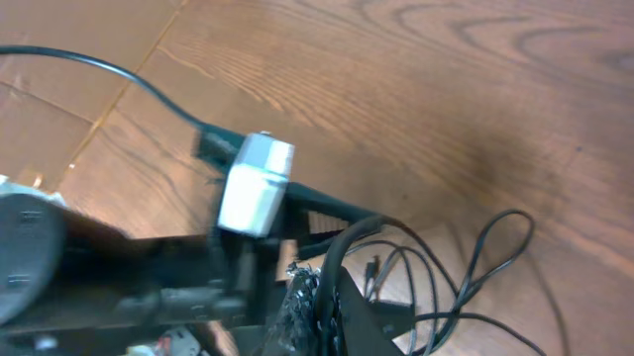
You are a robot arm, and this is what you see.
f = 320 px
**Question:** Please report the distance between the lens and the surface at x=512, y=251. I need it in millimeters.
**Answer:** The depth is 380mm.

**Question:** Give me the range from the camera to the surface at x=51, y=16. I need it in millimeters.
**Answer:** It's about 696mm away.

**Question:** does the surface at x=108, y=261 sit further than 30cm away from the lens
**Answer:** no

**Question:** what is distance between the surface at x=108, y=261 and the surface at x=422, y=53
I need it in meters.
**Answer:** Best guess: 0.517m.

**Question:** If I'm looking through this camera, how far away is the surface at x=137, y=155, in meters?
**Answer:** I'd estimate 0.749m.

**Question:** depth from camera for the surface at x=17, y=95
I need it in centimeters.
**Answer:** About 71.6cm from the camera.

